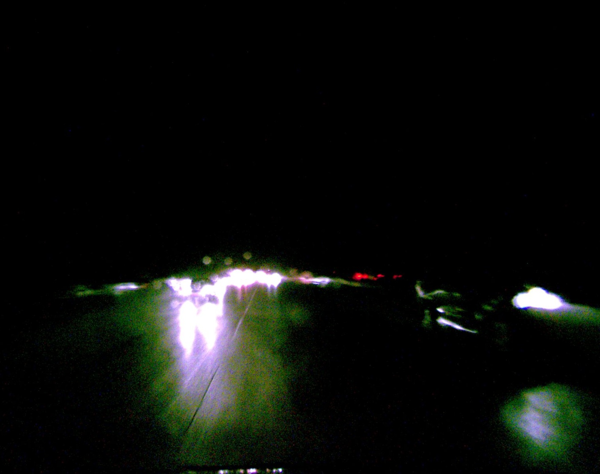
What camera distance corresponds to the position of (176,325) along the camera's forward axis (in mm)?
12856

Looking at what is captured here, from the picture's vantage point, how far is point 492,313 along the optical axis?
887 cm

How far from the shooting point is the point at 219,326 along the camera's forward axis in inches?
489

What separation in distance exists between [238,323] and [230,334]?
2556mm

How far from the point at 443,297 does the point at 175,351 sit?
645cm

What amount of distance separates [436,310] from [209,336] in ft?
19.5

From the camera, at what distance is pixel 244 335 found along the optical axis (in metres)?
10.3

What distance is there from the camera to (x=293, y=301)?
22826mm

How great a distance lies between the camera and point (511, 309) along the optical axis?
877 cm

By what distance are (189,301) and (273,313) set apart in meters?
10.1

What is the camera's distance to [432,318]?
31.9 feet

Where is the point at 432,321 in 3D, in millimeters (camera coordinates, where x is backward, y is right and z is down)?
(-9557, 3192, 2035)

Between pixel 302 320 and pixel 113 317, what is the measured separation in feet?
27.9

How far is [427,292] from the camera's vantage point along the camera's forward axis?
1002cm

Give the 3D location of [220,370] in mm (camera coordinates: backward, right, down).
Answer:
(-1114, -242, 397)

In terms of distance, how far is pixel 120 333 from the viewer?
1145 centimetres

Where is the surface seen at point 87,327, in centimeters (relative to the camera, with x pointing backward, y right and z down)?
(-1293, -760, 314)
